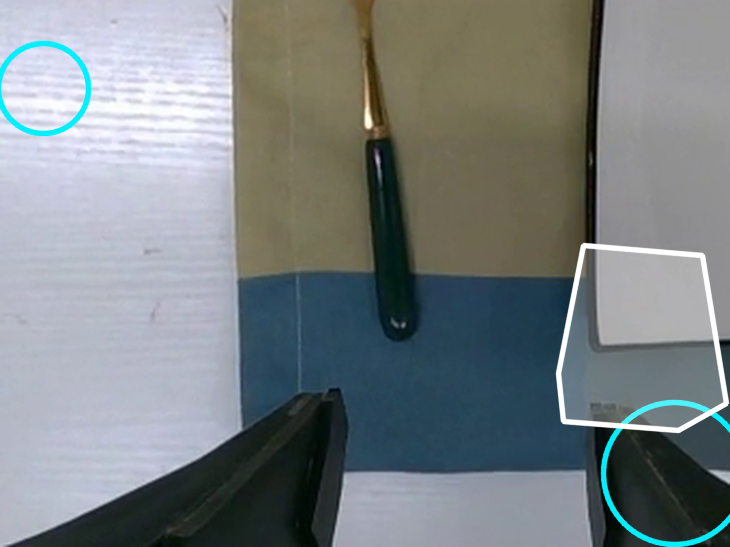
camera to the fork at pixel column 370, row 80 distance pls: From the lens, the fork at pixel column 370, row 80 is about 13 inches away.
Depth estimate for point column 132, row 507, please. Point column 132, row 507 sits 4 inches from the camera.
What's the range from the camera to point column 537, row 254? The camera is separated from point column 537, row 254 by 14 inches.
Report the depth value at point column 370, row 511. The range from the camera to point column 370, row 511 is 15 inches.
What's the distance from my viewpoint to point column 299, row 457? The z-distance from the camera to point column 299, row 457 is 5 inches.
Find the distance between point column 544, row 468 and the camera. The distance between the camera and point column 544, row 468 comes out to 15 inches.
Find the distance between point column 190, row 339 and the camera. The image puts point column 190, row 339 at a depth of 14 inches.
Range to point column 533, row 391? The camera sees point column 533, row 391 at a depth of 14 inches.
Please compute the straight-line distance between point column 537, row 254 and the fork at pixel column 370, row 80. The direct distance between point column 537, row 254 and the fork at pixel column 370, row 80 works out to 4 inches.
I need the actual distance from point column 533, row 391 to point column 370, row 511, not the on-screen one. From point column 533, row 391 to point column 370, row 511 it is 4 inches.
